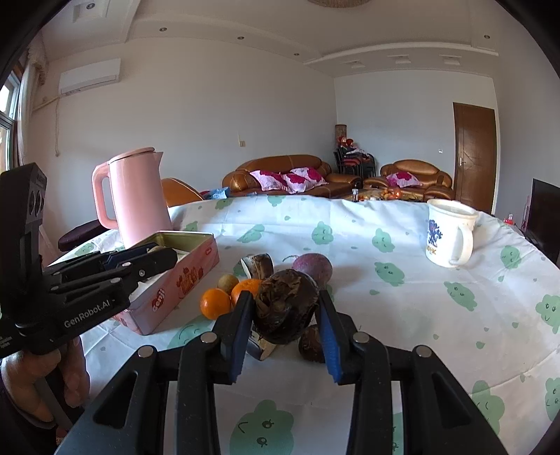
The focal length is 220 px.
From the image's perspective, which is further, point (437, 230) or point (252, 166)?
point (252, 166)

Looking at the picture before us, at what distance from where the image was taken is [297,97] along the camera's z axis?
330.4 centimetres

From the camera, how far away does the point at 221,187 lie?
2.80m

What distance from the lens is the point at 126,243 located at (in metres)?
0.42

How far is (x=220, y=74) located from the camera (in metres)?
2.27

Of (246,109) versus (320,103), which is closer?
(246,109)

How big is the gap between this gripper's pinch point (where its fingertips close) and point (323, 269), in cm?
13.2

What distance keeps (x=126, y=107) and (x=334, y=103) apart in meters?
4.12

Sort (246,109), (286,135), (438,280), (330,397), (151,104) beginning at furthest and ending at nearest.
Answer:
(286,135) > (246,109) > (151,104) > (438,280) > (330,397)

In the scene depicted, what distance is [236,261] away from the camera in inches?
14.09

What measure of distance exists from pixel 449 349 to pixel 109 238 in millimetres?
738

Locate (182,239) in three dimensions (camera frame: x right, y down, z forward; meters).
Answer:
(-0.192, -0.003, 0.379)

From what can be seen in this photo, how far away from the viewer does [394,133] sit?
3409mm

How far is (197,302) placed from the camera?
258mm

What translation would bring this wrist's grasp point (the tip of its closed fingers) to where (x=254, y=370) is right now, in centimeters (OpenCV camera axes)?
(-2.6, 7.8, 3.5)

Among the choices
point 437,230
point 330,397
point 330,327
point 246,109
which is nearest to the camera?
point 330,327

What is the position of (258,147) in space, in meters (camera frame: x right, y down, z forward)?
(-0.375, -1.420, 3.053)

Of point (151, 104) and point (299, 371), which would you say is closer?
point (299, 371)

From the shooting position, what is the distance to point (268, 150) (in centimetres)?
318.8

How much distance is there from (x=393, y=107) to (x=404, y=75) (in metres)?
0.80

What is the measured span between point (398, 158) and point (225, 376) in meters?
4.48

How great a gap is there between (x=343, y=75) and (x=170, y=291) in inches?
204.87

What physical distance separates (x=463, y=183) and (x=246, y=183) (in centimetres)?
378.1

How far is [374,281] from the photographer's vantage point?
27.4 centimetres

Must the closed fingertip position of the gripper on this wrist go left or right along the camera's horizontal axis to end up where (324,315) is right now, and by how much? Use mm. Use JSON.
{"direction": "right", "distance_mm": 19}

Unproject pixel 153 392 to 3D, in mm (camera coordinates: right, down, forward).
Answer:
(-43, 51, 48)

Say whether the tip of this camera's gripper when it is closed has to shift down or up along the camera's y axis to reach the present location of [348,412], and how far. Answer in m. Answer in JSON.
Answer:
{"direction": "down", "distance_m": 0.092}
